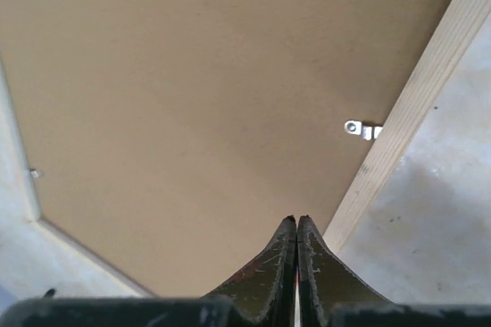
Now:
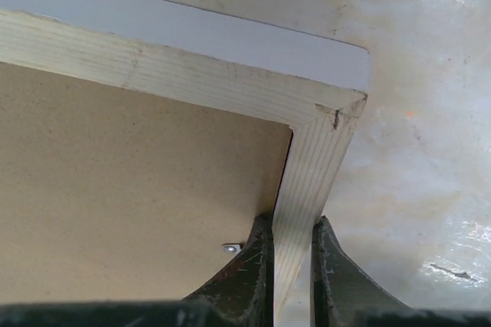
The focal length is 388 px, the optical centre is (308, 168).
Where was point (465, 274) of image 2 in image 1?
out of view
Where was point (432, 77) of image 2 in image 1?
out of view
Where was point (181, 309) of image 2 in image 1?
on the gripper
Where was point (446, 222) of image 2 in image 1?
out of view
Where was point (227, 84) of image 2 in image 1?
out of view
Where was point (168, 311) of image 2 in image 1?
on the gripper
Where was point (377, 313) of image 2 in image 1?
on the gripper
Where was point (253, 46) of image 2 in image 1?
out of view
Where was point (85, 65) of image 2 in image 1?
out of view
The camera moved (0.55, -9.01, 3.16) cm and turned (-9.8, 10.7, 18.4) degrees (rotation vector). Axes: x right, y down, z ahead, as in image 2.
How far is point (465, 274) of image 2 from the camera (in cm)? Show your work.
Match in image 1: out of view, so can't triangulate
Depth ≈ 18.3 cm
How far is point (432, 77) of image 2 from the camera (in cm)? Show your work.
Match in image 1: out of view, so can't triangulate
Depth ≈ 10.8 cm
